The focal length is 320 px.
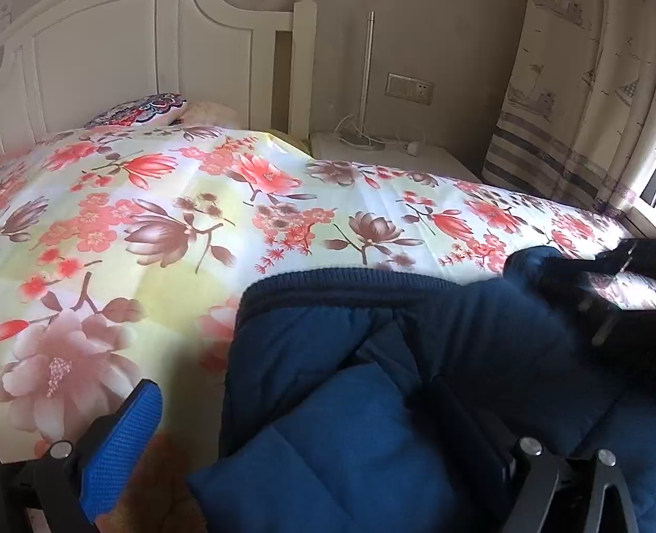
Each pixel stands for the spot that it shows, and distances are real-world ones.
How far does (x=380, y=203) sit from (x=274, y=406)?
280 mm

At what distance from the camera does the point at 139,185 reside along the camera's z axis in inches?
9.14

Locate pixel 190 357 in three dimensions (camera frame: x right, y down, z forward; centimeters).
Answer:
(-7.5, 4.9, 15.9)

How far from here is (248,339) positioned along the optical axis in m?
0.121

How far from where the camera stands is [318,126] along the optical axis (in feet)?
3.479

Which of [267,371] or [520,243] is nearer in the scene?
[267,371]

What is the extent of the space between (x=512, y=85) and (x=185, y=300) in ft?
3.674

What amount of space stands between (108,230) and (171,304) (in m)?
0.077

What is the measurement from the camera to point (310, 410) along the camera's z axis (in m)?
0.094

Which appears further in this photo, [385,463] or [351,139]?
[351,139]

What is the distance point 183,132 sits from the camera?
1.111ft

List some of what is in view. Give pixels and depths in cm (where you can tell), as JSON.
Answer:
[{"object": "white headboard", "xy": [138, 53], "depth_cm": 77.6}, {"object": "patterned pillow", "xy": [138, 107], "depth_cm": 67.2}, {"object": "curtain", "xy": [581, 79]}, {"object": "white nightstand", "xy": [378, 158], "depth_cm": 92.0}, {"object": "dark blue padded jacket", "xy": [399, 356], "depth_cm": 12.2}, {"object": "floral bed cover", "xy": [112, 240], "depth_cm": 18.0}]

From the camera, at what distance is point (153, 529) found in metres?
0.088

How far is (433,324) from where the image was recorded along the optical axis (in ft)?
0.427

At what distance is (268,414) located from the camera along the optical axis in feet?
0.337

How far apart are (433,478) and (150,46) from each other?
123.2 centimetres

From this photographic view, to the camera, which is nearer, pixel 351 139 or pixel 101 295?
pixel 101 295

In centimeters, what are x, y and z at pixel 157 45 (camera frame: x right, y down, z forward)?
(-53.6, -76.1, 77.6)
